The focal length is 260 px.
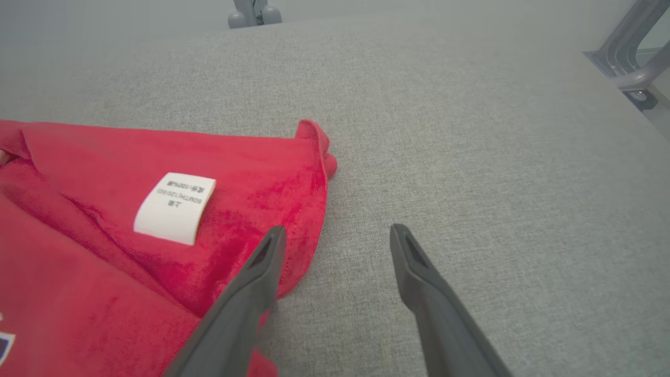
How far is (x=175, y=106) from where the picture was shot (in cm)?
20.3

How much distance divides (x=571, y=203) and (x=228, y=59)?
295 mm

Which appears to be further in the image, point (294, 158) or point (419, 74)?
point (419, 74)

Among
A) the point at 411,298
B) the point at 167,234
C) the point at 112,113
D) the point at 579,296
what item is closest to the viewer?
the point at 411,298

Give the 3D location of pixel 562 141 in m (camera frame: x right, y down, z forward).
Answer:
(0.172, -0.036, 0.188)

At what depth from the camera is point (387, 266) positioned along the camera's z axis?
0.453 ft

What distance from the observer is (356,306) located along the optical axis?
12.8cm

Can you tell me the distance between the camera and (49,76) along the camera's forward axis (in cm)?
24.2

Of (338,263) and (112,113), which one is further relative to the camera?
(112,113)

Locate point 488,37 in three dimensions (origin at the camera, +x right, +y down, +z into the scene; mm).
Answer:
(162, -159, 264)

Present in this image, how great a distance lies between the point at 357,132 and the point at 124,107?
18.9 cm

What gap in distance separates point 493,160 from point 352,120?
0.102 metres

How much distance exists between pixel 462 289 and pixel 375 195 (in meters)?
0.068

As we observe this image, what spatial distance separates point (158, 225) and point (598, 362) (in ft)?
0.709

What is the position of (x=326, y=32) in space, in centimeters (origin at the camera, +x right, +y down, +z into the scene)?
(-0.7, -16.3, 26.7)

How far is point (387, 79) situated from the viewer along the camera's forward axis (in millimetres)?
220

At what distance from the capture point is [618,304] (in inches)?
5.18

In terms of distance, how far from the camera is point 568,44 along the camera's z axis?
0.267m

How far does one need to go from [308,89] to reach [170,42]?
0.177m

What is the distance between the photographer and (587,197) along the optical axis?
0.538ft

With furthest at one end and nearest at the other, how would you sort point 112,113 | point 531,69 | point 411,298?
point 531,69 → point 112,113 → point 411,298

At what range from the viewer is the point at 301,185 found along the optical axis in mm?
137

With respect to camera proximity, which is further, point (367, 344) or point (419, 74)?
point (419, 74)
